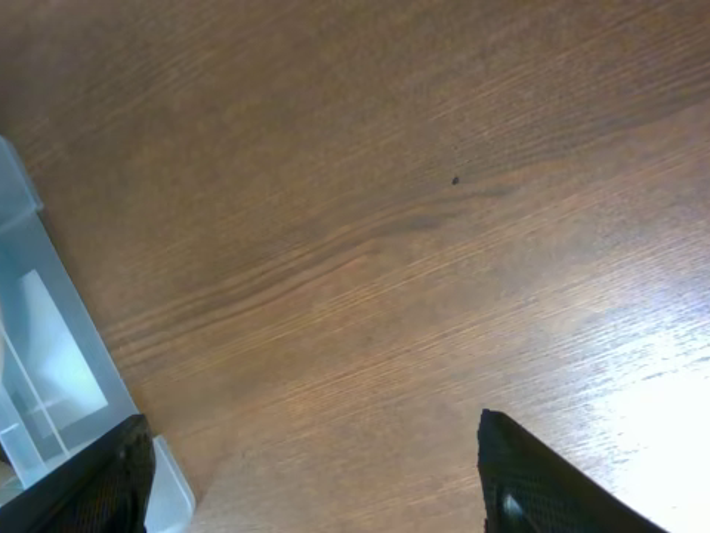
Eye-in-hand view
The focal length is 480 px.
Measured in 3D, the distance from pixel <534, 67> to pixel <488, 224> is 10.5 cm.
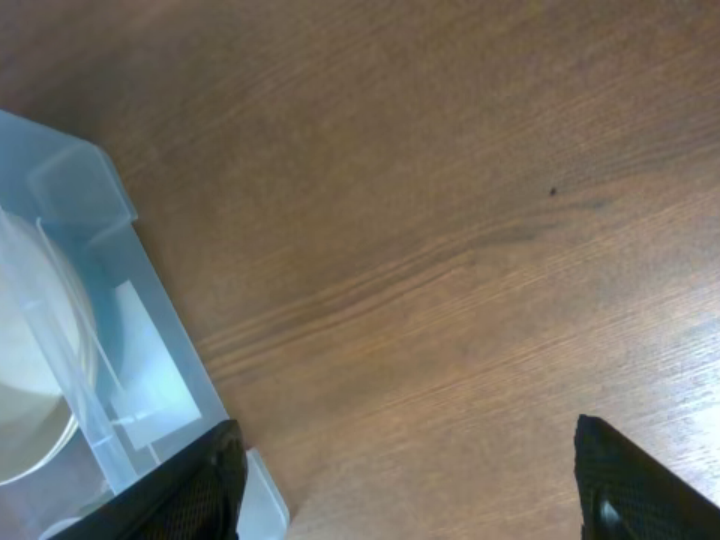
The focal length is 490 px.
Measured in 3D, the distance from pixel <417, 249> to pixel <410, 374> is 9.0 cm.
